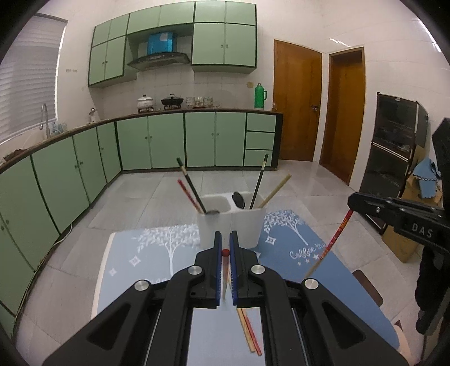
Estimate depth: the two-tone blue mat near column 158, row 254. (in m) 0.376 m
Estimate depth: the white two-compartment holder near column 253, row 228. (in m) 0.373 m
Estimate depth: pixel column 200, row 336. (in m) 0.214 m
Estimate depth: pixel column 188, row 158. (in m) 2.125 m
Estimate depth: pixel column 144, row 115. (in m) 1.800 m
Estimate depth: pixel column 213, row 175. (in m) 2.089 m
